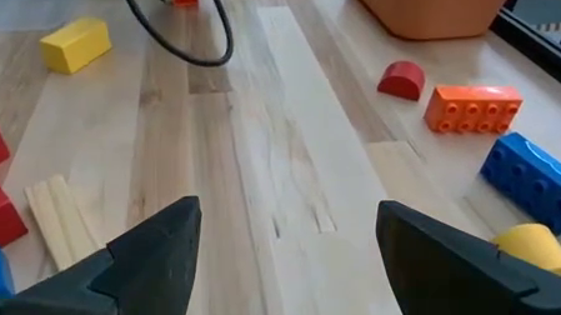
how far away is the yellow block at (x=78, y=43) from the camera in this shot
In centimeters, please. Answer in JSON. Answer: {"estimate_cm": 38.0}
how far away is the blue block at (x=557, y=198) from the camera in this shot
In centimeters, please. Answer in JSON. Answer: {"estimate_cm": 24.6}
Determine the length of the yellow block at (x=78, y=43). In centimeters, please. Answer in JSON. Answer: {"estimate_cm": 6.5}
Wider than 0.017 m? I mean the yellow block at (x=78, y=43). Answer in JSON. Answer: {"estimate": true}
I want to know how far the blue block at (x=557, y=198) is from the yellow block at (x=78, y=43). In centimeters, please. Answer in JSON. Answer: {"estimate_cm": 39.7}
